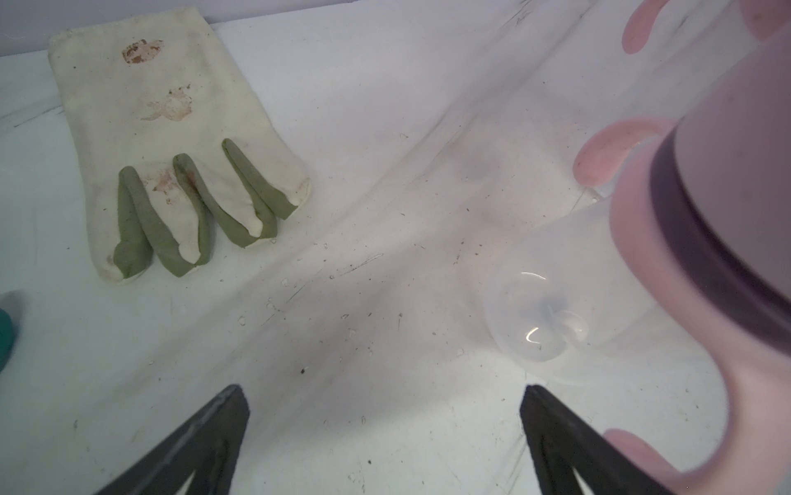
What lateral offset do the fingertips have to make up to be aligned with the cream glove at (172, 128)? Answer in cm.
16.9 left
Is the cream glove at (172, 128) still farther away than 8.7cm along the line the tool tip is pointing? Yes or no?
yes
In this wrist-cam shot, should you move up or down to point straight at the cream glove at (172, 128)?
up
